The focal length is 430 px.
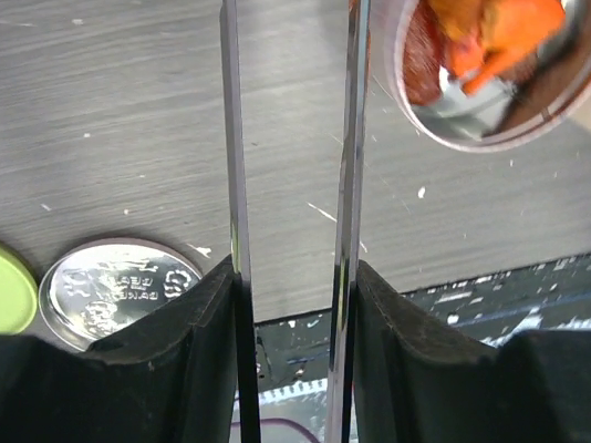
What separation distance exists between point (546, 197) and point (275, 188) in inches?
9.81

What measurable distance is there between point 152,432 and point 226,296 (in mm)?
50

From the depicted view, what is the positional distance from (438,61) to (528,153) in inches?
5.60

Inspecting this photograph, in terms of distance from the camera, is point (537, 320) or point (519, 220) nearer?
point (519, 220)

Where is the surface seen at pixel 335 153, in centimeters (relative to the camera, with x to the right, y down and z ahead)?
(3.1, -5.2, 33.2)

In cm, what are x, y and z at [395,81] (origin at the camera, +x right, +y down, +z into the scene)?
(5.6, -7.9, 24.1)

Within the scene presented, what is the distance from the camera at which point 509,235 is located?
0.411 metres

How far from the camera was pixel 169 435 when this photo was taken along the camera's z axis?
0.067 metres

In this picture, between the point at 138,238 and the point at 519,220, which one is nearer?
the point at 138,238

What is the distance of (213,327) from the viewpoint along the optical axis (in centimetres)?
9.3

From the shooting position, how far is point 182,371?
0.230 ft

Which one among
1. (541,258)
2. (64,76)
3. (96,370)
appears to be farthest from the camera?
(541,258)

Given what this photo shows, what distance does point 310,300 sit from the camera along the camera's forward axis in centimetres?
42.0

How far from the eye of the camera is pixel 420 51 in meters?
0.268

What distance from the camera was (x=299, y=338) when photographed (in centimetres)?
44.7

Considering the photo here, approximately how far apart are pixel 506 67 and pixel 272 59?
0.509ft

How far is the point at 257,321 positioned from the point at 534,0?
339 millimetres

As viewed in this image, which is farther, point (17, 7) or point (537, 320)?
point (537, 320)

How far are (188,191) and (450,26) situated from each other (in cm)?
21.1

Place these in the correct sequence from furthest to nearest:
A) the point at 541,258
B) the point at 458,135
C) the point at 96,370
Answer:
the point at 541,258
the point at 458,135
the point at 96,370

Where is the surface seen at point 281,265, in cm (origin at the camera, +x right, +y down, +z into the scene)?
(-1.2, 3.9, 38.9)

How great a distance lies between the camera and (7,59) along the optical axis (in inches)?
10.28

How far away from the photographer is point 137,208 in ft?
1.096
